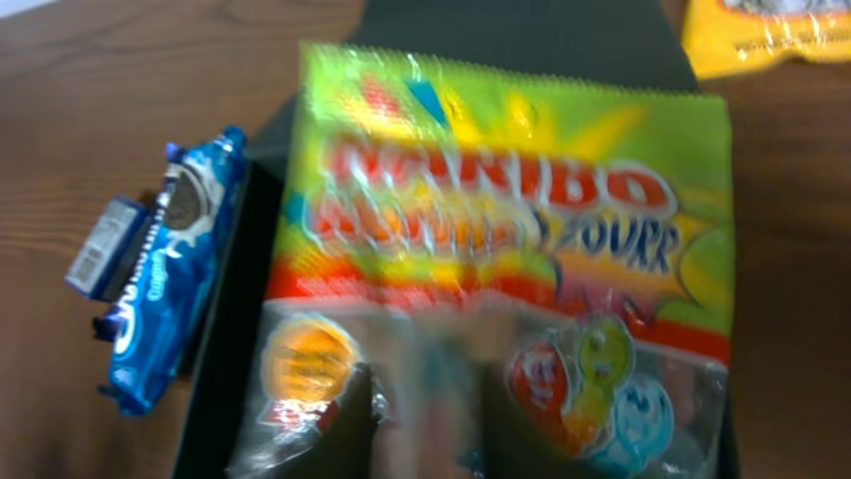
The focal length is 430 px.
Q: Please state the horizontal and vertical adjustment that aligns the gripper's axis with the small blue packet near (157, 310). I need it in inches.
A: Aligning the claw with the small blue packet near (157, 310) in the tool frame takes 6.4 inches left and 3.1 inches down.
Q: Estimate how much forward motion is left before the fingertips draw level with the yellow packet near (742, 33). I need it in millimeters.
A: I'd say 165 millimeters.
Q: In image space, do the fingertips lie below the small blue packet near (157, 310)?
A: Yes.
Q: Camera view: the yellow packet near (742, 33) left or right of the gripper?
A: Right, no doubt.
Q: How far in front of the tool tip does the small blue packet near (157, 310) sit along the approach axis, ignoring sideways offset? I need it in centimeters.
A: Looks like 14.8 centimeters.
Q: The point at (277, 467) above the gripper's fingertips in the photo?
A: No.
